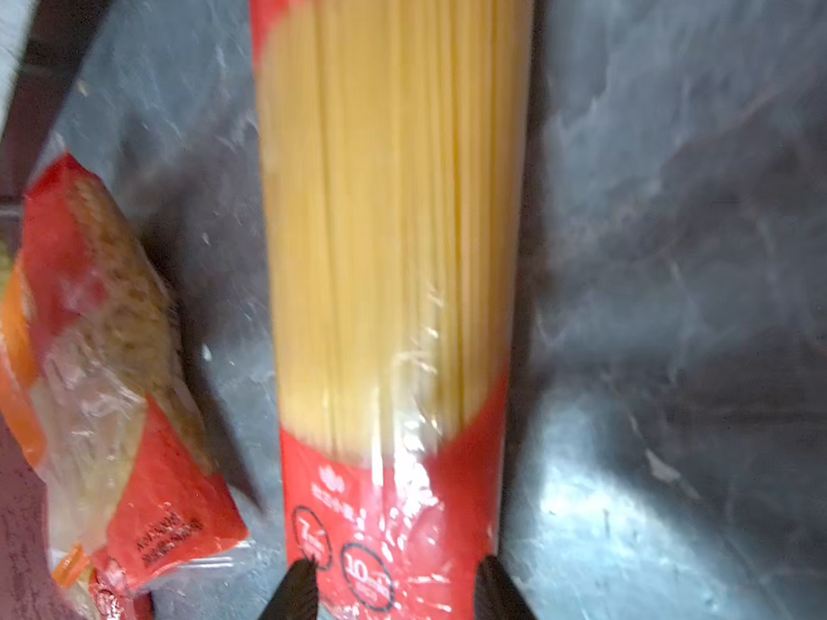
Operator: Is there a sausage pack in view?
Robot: no
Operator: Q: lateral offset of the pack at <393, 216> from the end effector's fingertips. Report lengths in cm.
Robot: 0.3 to the right
